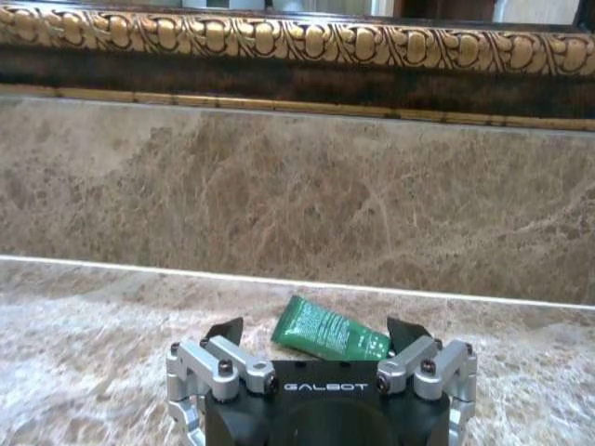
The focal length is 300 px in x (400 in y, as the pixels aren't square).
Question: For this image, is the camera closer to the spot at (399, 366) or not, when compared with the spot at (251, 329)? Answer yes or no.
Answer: yes

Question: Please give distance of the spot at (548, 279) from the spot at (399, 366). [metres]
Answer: They're about 0.260 m apart.

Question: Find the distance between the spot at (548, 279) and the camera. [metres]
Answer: I'd say 0.289 m.

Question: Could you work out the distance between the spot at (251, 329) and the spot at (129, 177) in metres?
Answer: Roughly 0.163 m.

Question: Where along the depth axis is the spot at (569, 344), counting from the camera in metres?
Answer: Close to 0.254 m.

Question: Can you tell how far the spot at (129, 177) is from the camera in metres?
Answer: Roughly 0.288 m.

